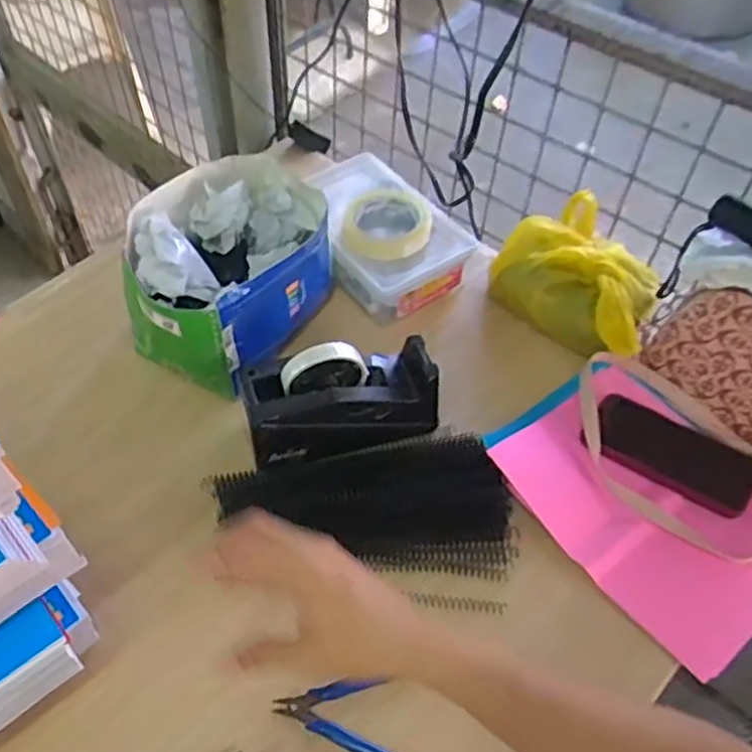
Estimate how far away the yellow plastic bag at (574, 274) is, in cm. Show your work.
Endpoints: (495, 257), (639, 351)
Actual size ≈ 19.8 cm
Apparent size = √((639 - 495)² + (351 - 257)²) = 172 px
Focal length ≈ 720 px
Distance from the camera = focal length × actual size / apparent size = 720 × 19.8 / 172 = 82.9 cm
